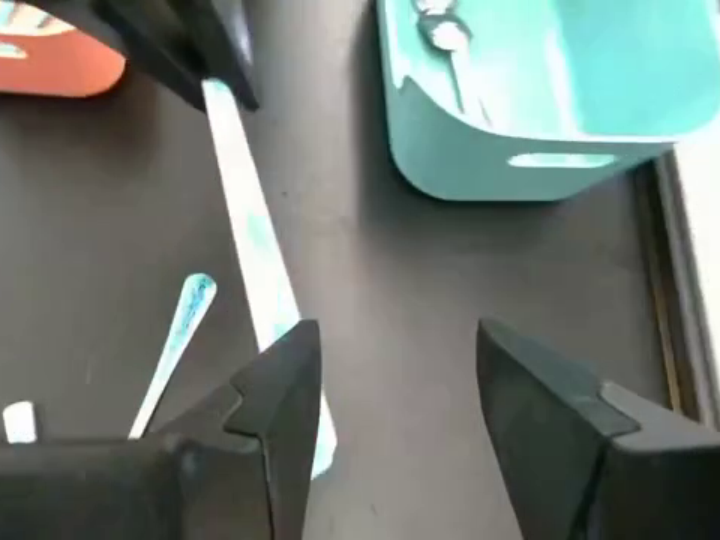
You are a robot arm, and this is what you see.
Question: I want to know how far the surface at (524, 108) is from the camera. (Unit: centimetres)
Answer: 39.4 centimetres.

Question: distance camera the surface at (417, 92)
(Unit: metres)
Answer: 0.265 metres.

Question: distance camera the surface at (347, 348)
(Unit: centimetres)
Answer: 32.4 centimetres.

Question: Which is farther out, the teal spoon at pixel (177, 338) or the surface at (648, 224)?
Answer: The surface at (648, 224).

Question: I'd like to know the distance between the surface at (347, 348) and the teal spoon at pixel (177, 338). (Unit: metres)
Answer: 0.109 metres.

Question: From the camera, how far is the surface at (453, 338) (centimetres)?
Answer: 33.6 centimetres.

